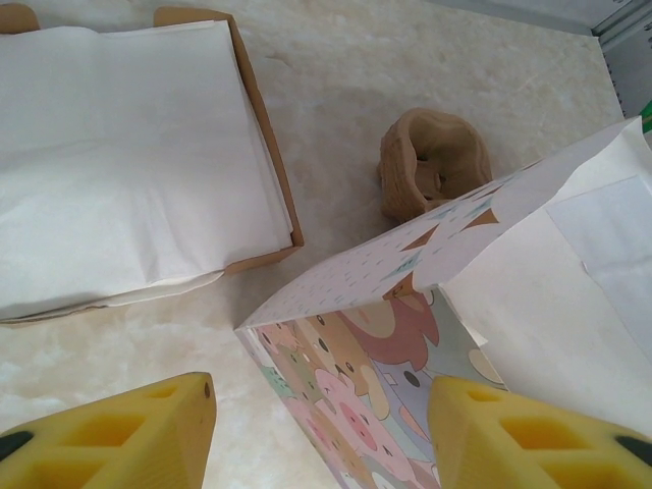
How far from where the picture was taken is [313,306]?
0.173m

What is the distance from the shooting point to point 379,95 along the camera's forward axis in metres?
0.453

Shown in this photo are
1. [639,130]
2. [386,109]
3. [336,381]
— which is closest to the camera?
[639,130]

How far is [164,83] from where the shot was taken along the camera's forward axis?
308 millimetres

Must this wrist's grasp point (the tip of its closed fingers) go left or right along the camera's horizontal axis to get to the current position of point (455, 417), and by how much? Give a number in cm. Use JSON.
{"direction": "right", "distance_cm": 2.6}

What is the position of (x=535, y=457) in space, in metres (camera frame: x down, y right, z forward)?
(0.031, 0.032, 0.058)

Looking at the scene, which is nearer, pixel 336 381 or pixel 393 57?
pixel 336 381

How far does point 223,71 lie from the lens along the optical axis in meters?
0.325

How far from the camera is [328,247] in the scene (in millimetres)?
382

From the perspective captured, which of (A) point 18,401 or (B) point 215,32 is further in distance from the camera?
(B) point 215,32

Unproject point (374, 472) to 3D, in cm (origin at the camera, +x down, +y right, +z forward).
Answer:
(12.1, 3.0, 21.4)

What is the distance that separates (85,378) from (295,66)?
34.4 cm

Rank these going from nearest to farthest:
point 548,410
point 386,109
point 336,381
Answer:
point 548,410
point 336,381
point 386,109

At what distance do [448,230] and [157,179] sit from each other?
0.739 feet

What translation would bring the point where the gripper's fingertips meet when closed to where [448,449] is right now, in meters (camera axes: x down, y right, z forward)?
(0.007, 0.026, -0.012)

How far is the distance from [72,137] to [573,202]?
12.04 inches

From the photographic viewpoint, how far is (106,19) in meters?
0.348

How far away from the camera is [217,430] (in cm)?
30.7

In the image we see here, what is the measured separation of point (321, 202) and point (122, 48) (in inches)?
8.15

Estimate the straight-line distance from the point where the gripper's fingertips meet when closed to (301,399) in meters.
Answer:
0.189

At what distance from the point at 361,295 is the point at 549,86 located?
621mm

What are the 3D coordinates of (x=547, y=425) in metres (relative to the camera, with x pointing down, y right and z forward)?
(0.031, 0.040, 0.070)

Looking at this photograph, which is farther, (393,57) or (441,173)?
(393,57)

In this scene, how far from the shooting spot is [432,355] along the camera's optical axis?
10.7 cm

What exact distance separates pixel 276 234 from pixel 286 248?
0.013 meters

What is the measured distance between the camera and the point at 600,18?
688 mm

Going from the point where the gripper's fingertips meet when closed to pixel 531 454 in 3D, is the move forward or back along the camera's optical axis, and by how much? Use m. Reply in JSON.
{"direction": "back", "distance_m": 0.035}
